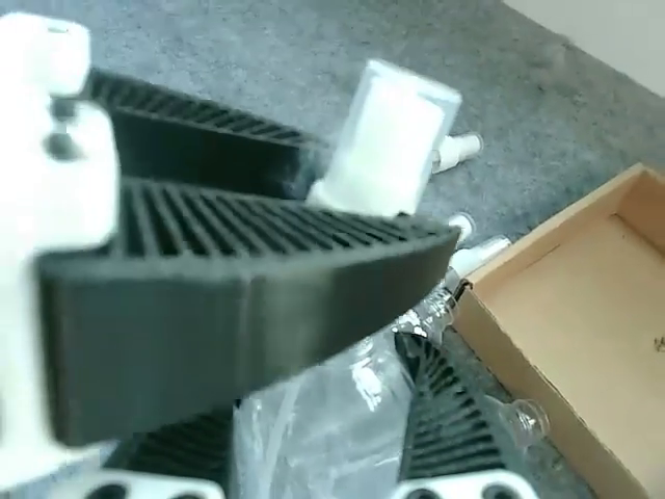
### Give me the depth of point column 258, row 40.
15.1 inches.

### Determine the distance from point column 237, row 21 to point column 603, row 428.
15.4 inches.

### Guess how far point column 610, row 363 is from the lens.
10.0 inches.

